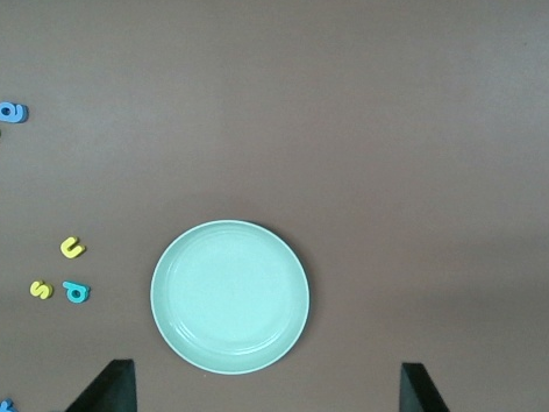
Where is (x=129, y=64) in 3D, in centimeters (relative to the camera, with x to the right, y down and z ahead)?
(-17.9, -17.5, 56.8)

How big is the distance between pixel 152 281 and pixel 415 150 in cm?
36.4

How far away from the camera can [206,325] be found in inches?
23.23

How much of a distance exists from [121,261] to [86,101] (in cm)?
20.7

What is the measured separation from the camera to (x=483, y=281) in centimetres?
55.9

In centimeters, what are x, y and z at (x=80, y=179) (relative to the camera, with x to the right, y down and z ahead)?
(-24.7, -3.3, 58.9)

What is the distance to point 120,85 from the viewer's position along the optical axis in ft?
1.876

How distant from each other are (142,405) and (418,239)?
0.431m

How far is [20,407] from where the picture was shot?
2.070 ft

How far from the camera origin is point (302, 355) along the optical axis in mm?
589

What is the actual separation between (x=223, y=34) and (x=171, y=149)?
15.6cm

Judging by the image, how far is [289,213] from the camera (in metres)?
0.571

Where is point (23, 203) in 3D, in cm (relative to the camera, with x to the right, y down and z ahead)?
(-32.3, -0.4, 59.9)

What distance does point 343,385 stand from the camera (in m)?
0.589

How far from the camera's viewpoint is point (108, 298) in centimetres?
60.4

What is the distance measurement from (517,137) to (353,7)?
0.843 feet

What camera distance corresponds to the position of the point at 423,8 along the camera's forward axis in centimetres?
53.1

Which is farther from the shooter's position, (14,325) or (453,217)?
(14,325)

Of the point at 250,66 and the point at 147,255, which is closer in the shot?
the point at 250,66

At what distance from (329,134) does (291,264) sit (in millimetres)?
169
